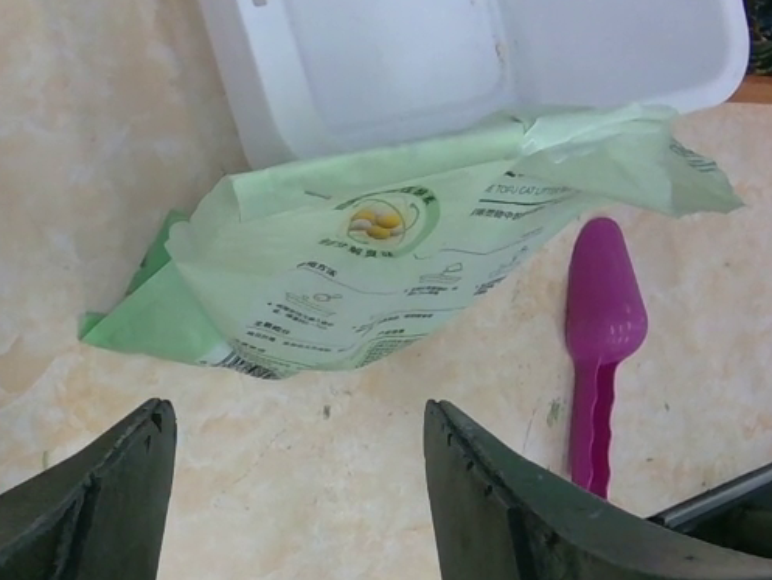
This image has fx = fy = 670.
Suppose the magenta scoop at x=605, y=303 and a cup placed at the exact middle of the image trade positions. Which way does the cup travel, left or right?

Right

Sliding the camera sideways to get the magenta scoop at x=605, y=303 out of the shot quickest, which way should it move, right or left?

Left

